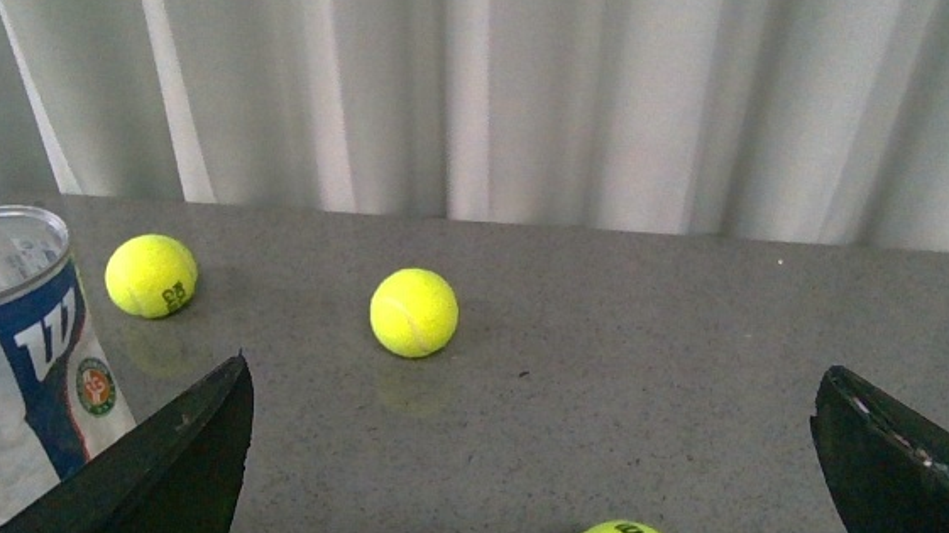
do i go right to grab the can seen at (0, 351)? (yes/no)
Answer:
no
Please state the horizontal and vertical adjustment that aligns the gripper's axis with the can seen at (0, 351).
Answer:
0.180 m to the left, 0.092 m down
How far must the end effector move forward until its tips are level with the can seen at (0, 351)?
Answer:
0.114 m
